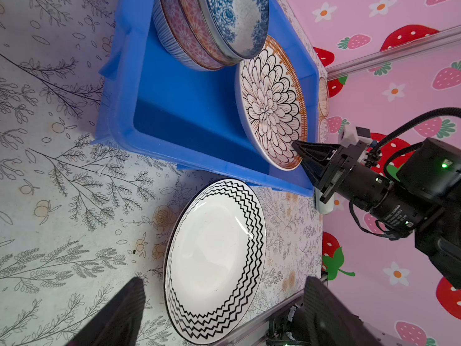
Measured along the approach axis, the fingertips are short of the white wavy-rimmed plate @ (216, 248) by 18.3 cm.
Taken left-right from the claw, the white wavy-rimmed plate @ (216, 248) is located 1.1 cm to the left.
